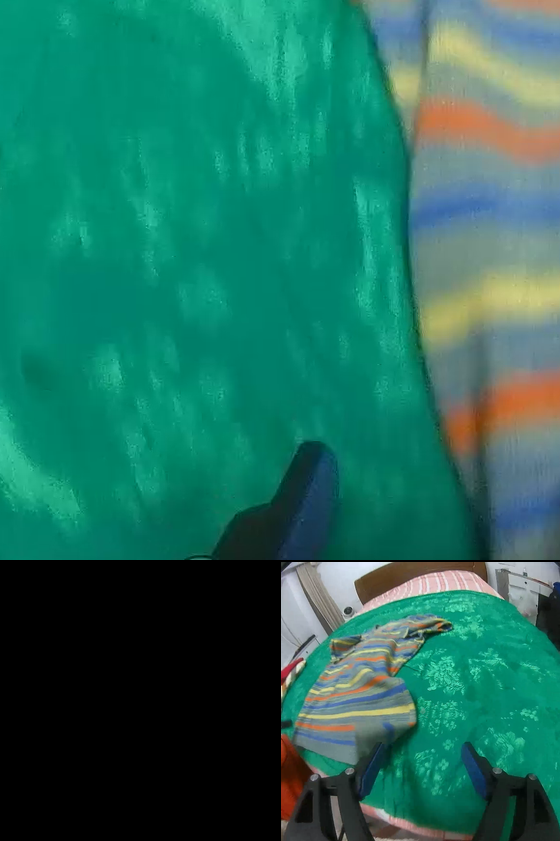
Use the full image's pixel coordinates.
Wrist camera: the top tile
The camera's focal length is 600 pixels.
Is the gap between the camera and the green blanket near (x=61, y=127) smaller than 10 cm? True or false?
false
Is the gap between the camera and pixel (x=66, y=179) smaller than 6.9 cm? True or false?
false
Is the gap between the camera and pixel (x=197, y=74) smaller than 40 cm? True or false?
true
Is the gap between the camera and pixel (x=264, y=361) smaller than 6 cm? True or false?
false
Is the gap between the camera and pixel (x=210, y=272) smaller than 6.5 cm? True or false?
false
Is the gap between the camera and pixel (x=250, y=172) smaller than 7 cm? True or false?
false
